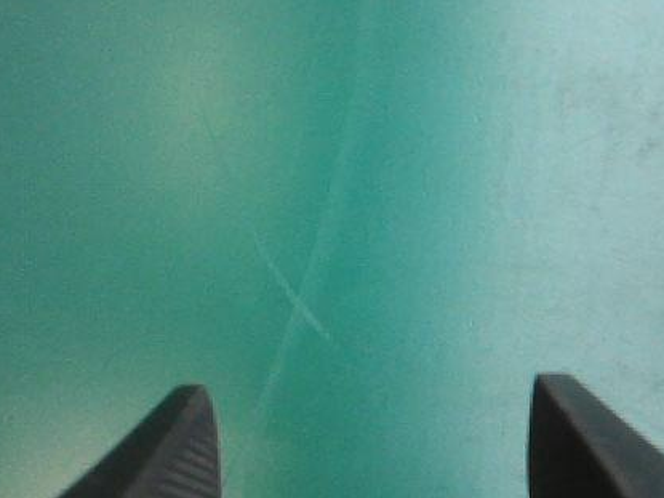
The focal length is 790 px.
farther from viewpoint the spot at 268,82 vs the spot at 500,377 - The spot at 268,82
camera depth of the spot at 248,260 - 12 inches
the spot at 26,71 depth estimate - 14 inches
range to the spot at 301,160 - 13 inches
